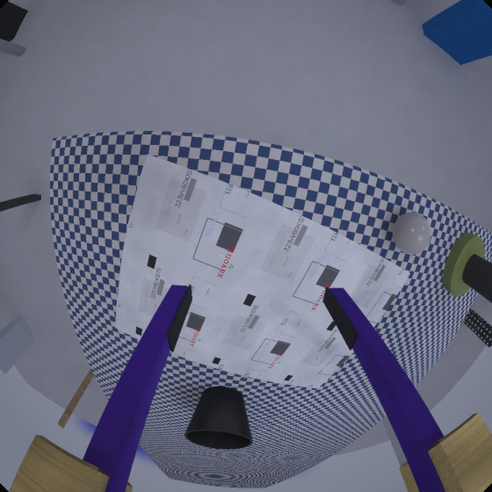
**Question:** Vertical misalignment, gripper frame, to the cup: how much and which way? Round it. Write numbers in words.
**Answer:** twenty centimetres down

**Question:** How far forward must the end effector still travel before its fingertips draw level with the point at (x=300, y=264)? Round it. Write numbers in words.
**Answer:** eight centimetres

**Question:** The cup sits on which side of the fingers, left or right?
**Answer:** left

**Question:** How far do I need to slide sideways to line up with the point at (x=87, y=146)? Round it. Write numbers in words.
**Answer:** sixteen centimetres to the left

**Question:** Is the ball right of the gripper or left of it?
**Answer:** right

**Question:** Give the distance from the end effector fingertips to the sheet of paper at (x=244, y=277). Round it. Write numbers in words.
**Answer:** eight centimetres

